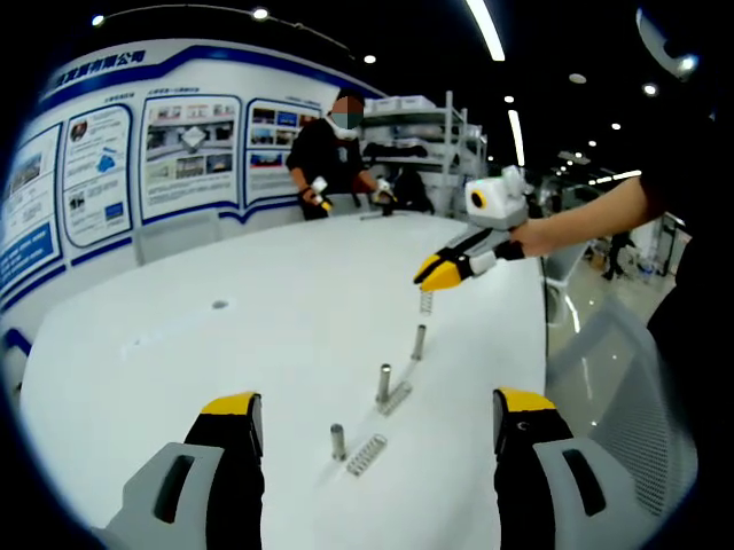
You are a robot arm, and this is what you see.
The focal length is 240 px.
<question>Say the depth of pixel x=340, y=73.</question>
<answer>~88.3 inches</answer>
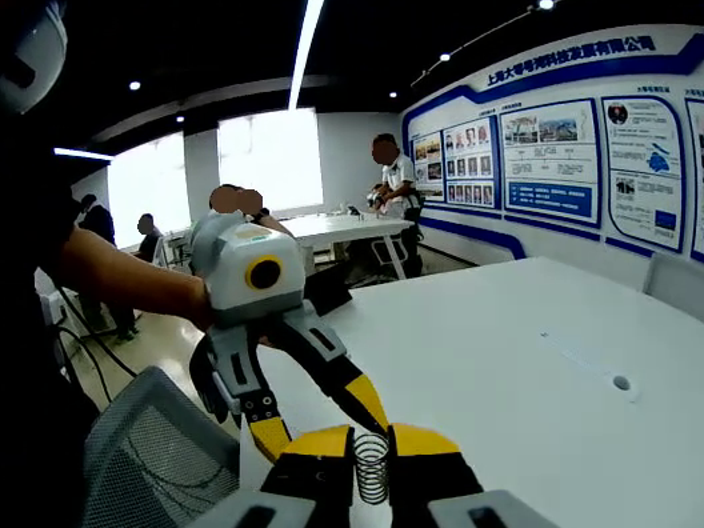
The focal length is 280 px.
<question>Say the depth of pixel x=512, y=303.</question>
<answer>~25.3 inches</answer>
